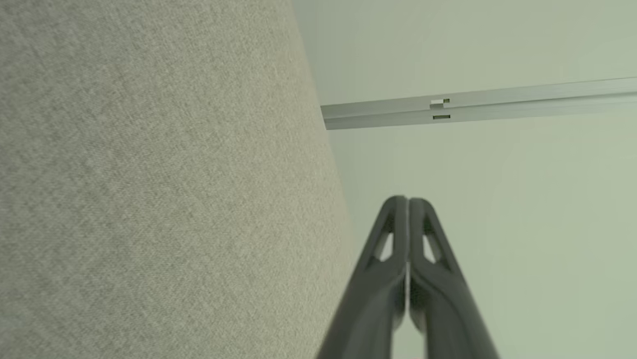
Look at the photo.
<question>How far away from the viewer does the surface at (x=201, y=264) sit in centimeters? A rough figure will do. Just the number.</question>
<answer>22</answer>
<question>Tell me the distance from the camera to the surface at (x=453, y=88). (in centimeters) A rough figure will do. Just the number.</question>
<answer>70</answer>
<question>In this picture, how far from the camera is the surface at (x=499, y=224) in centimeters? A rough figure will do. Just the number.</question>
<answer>87</answer>
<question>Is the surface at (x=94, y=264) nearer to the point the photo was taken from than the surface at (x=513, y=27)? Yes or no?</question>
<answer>Yes.</answer>
